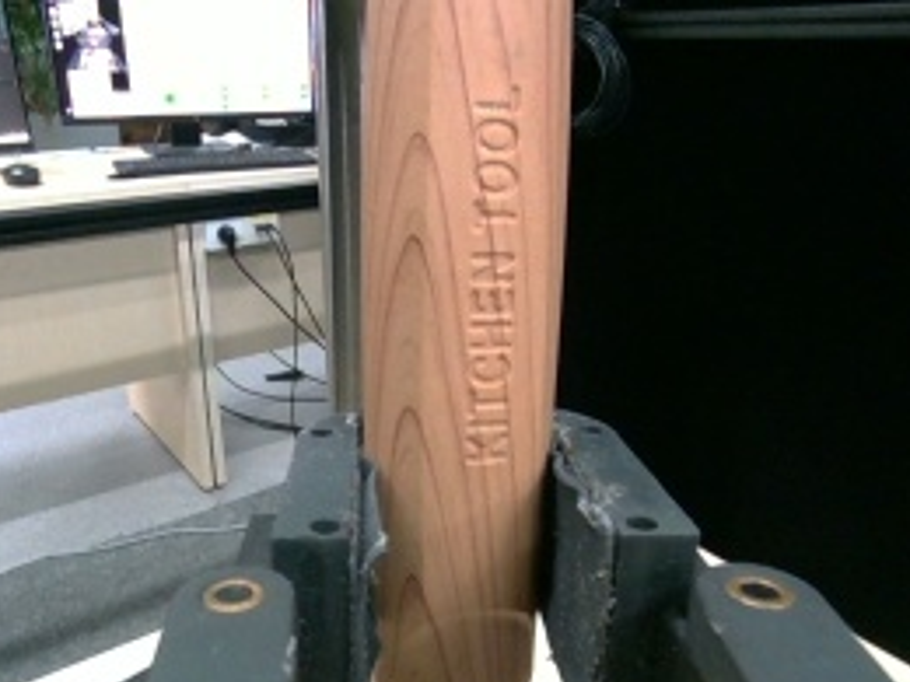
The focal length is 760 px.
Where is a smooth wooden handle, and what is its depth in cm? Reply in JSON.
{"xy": [467, 57], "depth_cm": 8.1}
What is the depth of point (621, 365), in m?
1.094
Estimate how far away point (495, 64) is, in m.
0.081
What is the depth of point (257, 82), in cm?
187.6
